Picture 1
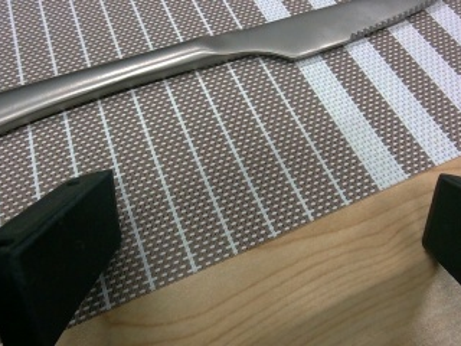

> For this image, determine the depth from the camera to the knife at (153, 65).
11.7 cm.
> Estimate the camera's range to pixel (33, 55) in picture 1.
12.9 cm.
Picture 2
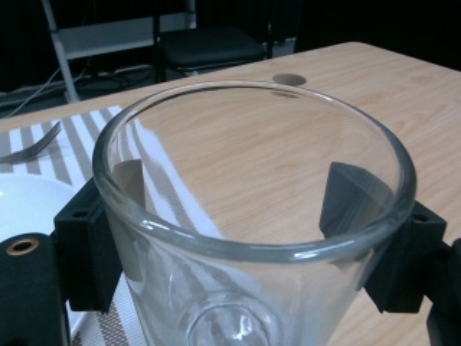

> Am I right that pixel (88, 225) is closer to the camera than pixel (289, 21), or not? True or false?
True.
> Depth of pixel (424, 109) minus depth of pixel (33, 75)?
-147.8 cm.
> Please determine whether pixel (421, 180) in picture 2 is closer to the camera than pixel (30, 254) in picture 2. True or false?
False.
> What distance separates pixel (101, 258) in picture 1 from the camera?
7.7 cm.
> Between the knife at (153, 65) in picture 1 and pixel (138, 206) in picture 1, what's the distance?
5.4 cm.
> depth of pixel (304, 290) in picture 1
8.8 cm.
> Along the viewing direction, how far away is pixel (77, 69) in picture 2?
185.5 cm.
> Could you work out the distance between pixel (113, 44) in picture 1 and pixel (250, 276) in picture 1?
10.7 cm.
